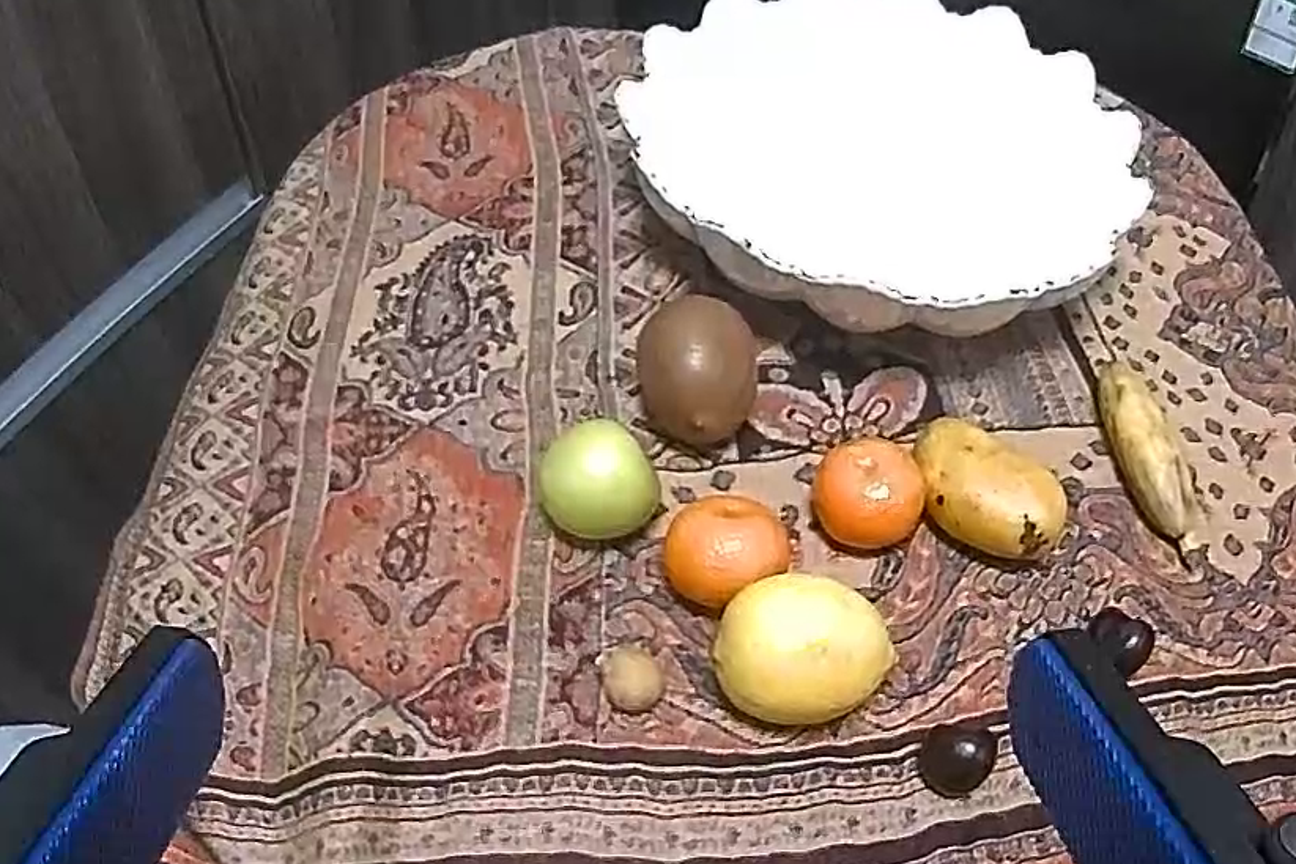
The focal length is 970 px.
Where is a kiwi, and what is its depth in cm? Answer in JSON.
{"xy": [692, 353], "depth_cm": 40.0}
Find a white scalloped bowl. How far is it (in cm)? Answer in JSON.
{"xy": [1016, 197], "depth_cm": 51.5}
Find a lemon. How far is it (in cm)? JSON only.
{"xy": [805, 652], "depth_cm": 31.0}
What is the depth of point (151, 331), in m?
0.62
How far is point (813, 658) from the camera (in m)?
0.31
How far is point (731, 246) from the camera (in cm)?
42.2
